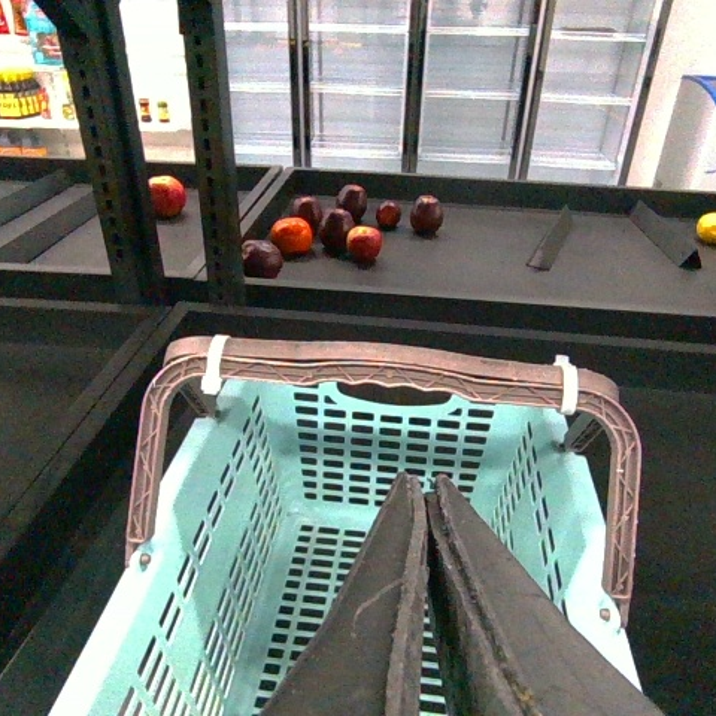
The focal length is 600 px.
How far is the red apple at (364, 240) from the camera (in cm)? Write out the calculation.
Real span ≈ 7.8 cm
Endpoints: (364, 225), (364, 263)
Apparent span = 263 − 225 = 38 px
Depth = focal length × real span / apparent span = 600 × 7.8 / 38 = 123.2 cm
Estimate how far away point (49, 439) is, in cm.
63.9
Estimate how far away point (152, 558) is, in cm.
35.5
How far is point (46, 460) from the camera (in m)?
0.610
